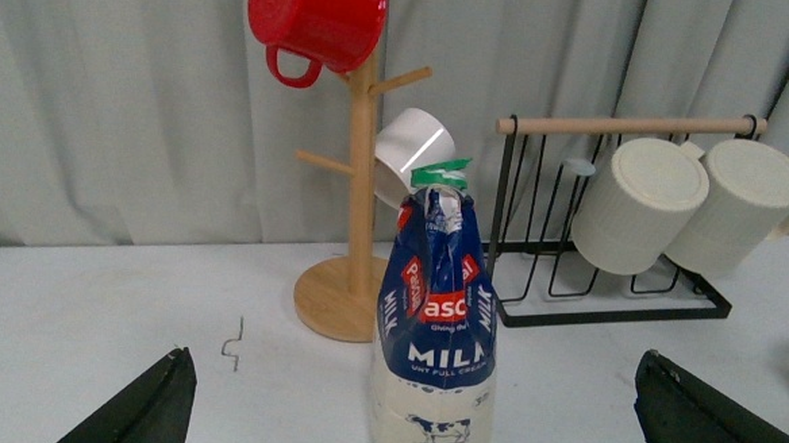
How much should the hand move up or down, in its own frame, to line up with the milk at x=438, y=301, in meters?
0.084 m down
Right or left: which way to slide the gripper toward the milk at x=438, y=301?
right
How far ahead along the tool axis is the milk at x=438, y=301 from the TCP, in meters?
0.130 m
